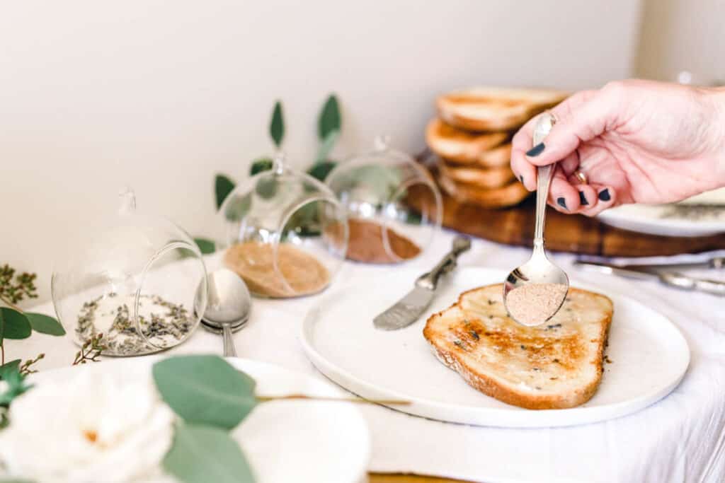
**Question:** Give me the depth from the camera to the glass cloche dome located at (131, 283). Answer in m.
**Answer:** It's 0.66 m away.

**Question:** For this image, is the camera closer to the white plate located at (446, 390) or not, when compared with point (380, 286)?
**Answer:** Yes

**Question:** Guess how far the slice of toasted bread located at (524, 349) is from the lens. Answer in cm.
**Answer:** About 65 cm.

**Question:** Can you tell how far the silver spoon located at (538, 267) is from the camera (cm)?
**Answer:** Close to 70 cm.

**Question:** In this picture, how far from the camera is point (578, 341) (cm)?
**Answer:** 66 cm or so.

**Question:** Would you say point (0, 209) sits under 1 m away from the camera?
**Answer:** Yes

